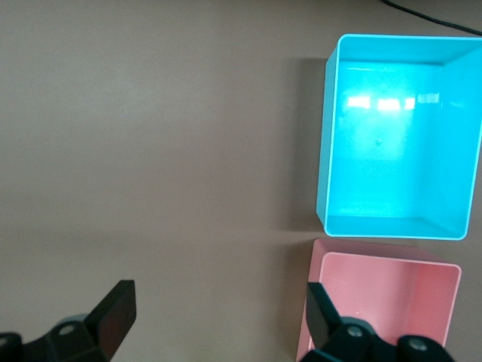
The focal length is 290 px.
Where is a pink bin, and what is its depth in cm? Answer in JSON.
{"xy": [399, 288], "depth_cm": 59.5}
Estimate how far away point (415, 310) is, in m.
0.585
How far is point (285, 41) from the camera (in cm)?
53.3
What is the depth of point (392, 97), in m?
0.547
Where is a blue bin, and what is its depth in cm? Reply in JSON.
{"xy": [402, 108], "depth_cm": 54.9}
